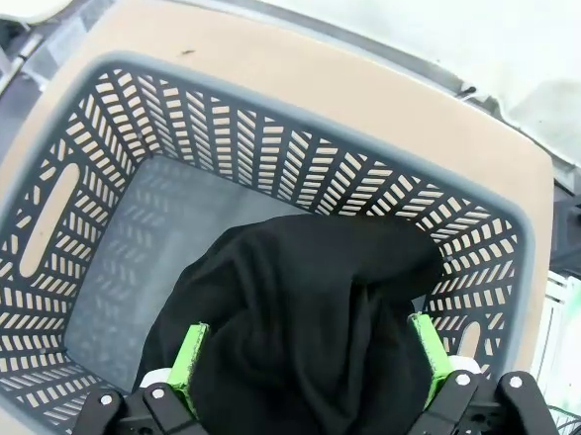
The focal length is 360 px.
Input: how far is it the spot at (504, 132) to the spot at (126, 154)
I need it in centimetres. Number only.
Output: 40.1
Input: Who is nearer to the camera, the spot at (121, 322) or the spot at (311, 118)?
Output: spot at (311, 118)
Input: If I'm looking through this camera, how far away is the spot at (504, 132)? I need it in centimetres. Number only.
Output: 36.5
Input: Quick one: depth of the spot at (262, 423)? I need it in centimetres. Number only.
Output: 14.0
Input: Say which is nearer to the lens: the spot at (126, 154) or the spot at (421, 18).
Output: spot at (126, 154)
